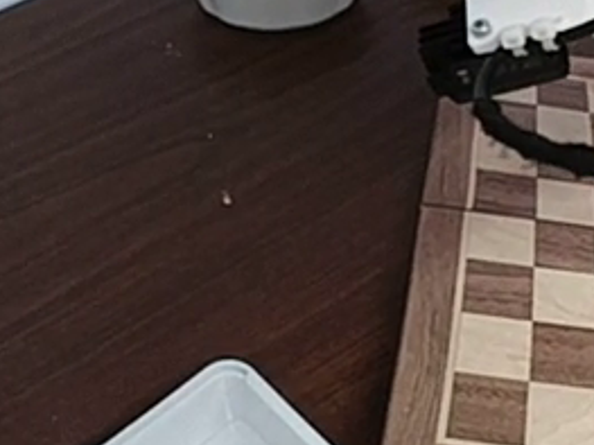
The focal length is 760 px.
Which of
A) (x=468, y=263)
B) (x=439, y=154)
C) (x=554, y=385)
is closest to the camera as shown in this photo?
(x=554, y=385)

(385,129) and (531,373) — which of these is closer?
(531,373)

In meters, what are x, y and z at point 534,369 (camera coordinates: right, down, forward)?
(0.095, 0.060, 0.292)

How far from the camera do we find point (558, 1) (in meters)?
0.244

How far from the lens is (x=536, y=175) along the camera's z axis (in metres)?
0.365

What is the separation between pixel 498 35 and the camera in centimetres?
25.0

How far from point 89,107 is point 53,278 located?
13.6 centimetres

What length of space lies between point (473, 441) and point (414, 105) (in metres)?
0.230

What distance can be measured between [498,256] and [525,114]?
105 millimetres

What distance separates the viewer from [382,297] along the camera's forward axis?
352 mm

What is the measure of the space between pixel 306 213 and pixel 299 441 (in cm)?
15.1

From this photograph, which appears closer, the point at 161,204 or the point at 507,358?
the point at 507,358

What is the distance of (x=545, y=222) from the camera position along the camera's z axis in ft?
1.128

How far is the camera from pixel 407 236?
376 millimetres

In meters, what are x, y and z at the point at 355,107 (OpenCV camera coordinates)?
(0.035, -0.068, 0.445)

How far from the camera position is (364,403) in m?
0.315

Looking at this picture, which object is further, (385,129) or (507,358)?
(385,129)

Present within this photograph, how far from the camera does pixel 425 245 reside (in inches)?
13.37

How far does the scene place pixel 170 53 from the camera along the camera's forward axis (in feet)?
1.619

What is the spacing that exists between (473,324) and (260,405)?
0.316 feet

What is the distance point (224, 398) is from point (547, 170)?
0.645 ft

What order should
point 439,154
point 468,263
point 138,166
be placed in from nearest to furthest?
point 468,263 → point 439,154 → point 138,166

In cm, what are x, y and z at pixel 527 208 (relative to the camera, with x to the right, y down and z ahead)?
(11.0, -0.6, 35.1)
